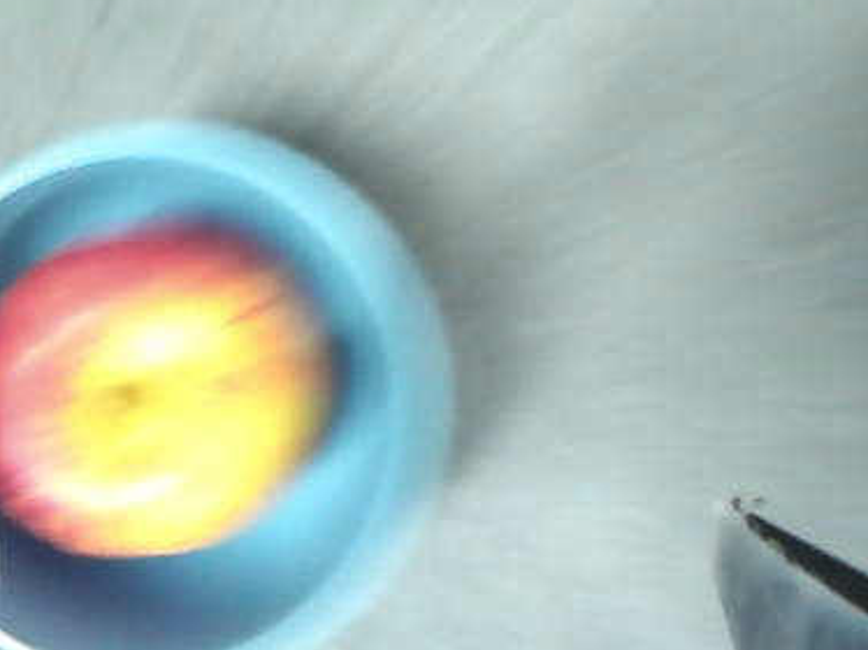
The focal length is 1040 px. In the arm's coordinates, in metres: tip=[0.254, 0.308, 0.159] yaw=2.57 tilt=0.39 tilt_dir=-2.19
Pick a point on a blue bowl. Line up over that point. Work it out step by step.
Blue bowl: pixel (228, 611)
Going straight down, the gripper lands at: (353, 442)
Gap right in the image ≈ -0.029 m
Gap up in the image ≈ -0.039 m
Image right, in the arm's axes = (cos(yaw), sin(yaw)) = (cos(2.57), sin(2.57)) = (-0.841, 0.541)
Image up, in the arm's axes = (-sin(yaw), cos(yaw)) = (-0.541, -0.841)
Move = gap right × image right + gap up × image up = -0.029 × (-0.841, 0.541) + (-0.039) × (-0.541, -0.841) = (0.045, 0.017) m
Goal = tip + move = (0.254, 0.308) + (0.045, 0.017) = (0.299, 0.325) m
Length of the move = √(0.045² + 0.017²) = 0.048 m
Lined up already (within 0.02 m)? 0.048 ≥ 0.02, so no
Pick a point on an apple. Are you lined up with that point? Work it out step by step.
Apple: pixel (147, 379)
Going straight down, the gripper lands at: (353, 442)
Gap right in the image ≈ -0.044 m
Gap up in the image ≈ 0.016 m
Image right, in the arm's axes = (cos(yaw), sin(yaw)) = (cos(2.57), sin(2.57)) = (-0.841, 0.541)
Image up, in the arm's axes = (-sin(yaw), cos(yaw)) = (-0.541, -0.841)
Move = gap right × image right + gap up × image up = -0.044 × (-0.841, 0.541) + 0.016 × (-0.541, -0.841) = (0.028, -0.037) m
Goal = tip + move = (0.254, 0.308) + (0.028, -0.037) = (0.282, 0.271) m
Length of the move = √(0.028² + (-0.037)²) = 0.046 m
Lined up (within 0.02 m)? 0.046 ≥ 0.02, so no
